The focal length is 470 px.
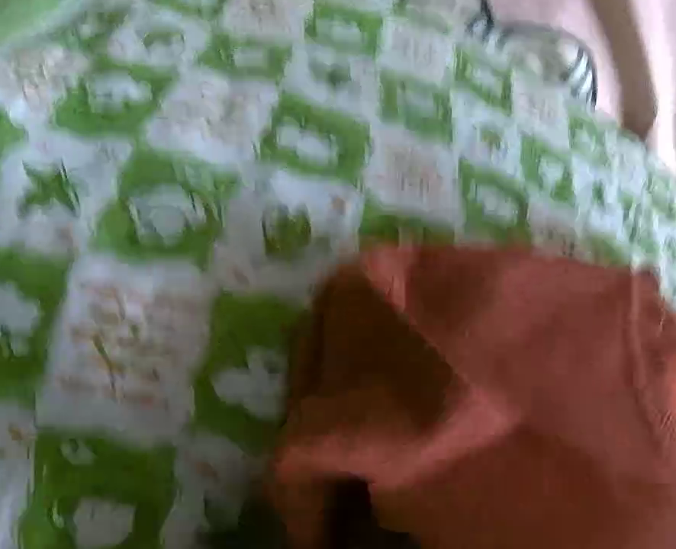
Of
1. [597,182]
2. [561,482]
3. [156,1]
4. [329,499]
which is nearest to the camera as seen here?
[329,499]

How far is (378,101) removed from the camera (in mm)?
207

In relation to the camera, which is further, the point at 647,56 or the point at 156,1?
the point at 647,56

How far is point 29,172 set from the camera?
12.8 centimetres

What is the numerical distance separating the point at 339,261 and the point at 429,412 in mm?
59

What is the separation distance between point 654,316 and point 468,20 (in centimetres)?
21.5

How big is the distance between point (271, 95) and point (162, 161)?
59mm

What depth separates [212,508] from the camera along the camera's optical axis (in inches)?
4.00

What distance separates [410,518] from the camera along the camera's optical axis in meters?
0.107

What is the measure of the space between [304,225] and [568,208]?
0.149 meters

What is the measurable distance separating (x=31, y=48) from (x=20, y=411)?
0.520 feet

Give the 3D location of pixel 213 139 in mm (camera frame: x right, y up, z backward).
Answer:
(-43, 50, -161)

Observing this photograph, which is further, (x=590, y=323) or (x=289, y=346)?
(x=590, y=323)

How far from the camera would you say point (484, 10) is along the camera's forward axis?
0.883 feet

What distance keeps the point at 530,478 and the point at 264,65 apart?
19.2 centimetres

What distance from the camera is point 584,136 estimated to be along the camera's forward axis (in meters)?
0.267

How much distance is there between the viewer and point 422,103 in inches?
8.58

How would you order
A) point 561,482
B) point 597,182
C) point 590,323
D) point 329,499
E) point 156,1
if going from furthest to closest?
point 597,182 → point 156,1 → point 590,323 → point 561,482 → point 329,499

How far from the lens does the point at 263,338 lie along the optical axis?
0.429 feet

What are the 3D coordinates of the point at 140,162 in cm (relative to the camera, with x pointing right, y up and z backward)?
(-6.4, 4.0, -14.6)

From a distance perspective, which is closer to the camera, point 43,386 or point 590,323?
point 43,386

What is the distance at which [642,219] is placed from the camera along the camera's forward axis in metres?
0.259

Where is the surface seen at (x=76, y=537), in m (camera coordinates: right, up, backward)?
(-0.062, -0.059, -0.085)
